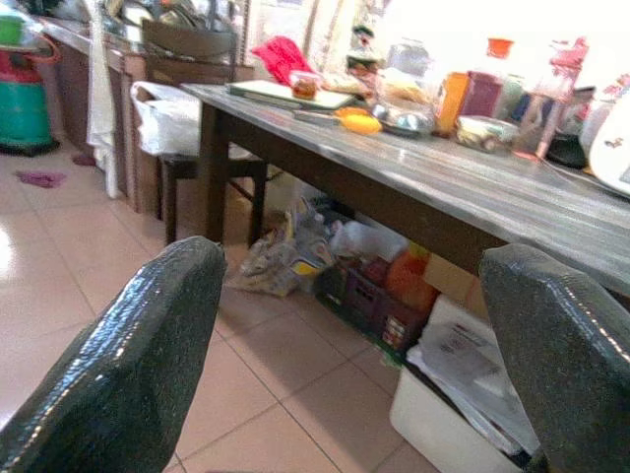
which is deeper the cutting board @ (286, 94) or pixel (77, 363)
cutting board @ (286, 94)

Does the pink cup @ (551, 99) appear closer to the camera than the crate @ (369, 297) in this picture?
Yes.

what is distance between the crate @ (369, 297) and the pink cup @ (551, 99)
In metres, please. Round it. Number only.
0.75

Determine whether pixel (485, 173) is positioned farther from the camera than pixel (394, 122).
No.

